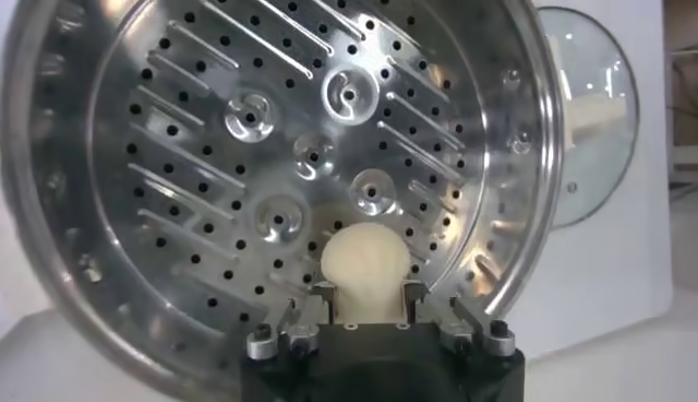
Say the depth of the spot at pixel (57, 235). Tell me briefly. Close to 0.178 m.
Say the depth of the spot at pixel (201, 379). Tell me briefly. Close to 0.199 m.
Say the depth of the spot at pixel (187, 166). Tell me briefly. Close to 0.244 m.
Say the depth of the spot at pixel (151, 258). Tell me briefly. Close to 0.245 m.
Say the depth of the spot at pixel (625, 245). Tell me briefly. Close to 0.533 m.
Say the depth of the spot at pixel (366, 128). Tell me briefly. Close to 0.274 m.
At what distance from the camera does the spot at pixel (130, 25) appear? Tell me briefly. About 0.219 m from the camera.
